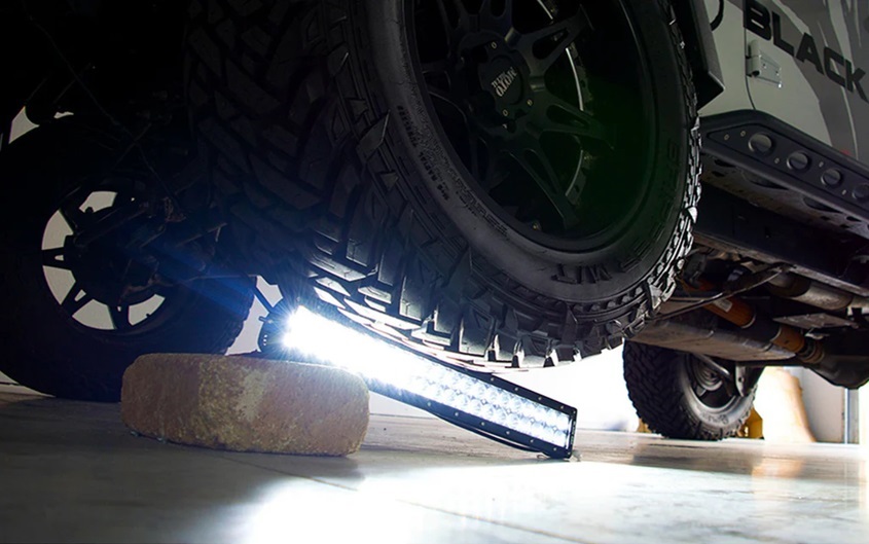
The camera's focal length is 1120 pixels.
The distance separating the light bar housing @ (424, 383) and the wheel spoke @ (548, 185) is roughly 40 cm.
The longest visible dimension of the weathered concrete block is 37 cm.
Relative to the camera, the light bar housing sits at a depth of 189 cm.
